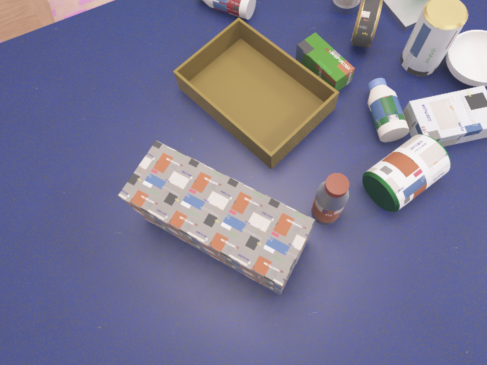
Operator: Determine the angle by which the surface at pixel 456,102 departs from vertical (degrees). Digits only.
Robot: 90
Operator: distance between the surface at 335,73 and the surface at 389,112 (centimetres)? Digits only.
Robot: 11.4
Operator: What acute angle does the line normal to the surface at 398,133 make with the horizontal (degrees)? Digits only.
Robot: 0
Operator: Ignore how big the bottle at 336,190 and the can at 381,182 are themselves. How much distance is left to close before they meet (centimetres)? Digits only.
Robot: 4.9
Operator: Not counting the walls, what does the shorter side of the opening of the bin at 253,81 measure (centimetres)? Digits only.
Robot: 15.0
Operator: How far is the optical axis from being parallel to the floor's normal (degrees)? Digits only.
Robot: 21
